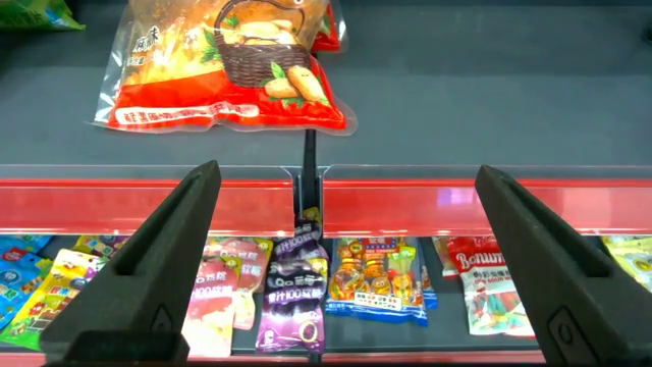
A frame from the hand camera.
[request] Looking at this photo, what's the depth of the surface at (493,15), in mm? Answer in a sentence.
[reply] In this image, the depth of the surface at (493,15) is roughly 395 mm.
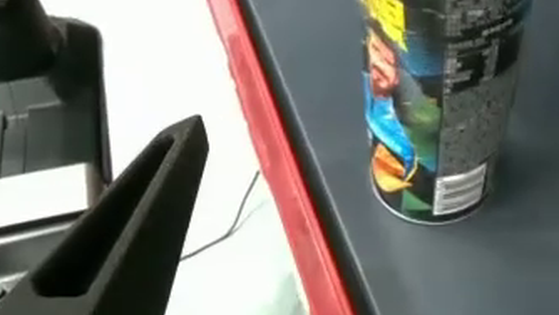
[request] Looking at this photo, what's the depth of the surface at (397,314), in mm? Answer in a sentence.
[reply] In this image, the depth of the surface at (397,314) is roughly 261 mm.
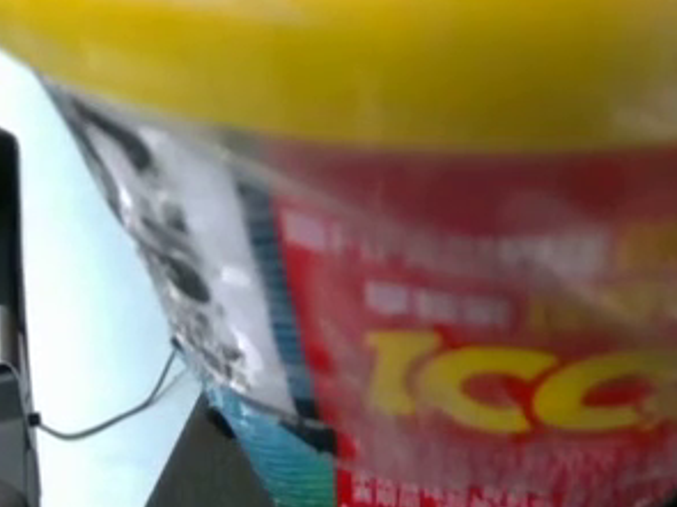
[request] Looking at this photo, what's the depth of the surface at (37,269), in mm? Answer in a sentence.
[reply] In this image, the depth of the surface at (37,269) is roughly 1602 mm.
